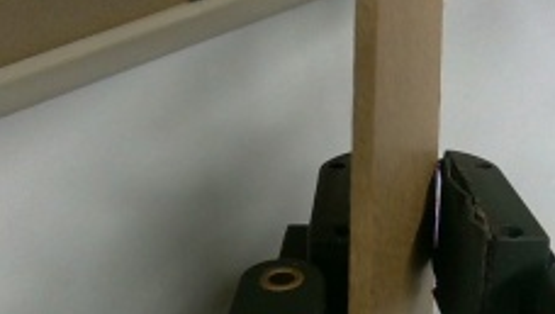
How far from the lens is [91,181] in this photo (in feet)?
0.54

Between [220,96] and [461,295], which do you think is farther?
[220,96]

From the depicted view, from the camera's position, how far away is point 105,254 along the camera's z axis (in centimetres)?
15.5

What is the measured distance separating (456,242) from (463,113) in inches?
3.87

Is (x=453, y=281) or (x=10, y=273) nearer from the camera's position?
(x=453, y=281)

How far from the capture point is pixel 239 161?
0.17 m

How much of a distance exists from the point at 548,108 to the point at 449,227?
109 mm

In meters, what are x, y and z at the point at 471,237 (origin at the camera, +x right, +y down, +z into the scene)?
(0.030, 0.013, 0.079)

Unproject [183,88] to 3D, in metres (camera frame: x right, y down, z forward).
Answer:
(-0.030, -0.022, 0.181)

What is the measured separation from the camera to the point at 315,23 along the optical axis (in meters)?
0.19

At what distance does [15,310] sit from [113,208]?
3.6 cm

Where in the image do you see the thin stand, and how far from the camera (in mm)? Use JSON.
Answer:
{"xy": [397, 71], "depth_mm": 74}

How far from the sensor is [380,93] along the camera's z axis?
6.7 cm

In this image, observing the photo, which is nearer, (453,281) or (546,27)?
(453,281)

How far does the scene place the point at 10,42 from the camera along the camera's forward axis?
0.16m

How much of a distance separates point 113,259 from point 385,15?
114mm

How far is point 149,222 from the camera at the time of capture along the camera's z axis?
159 millimetres

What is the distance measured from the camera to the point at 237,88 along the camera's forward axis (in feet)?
0.59
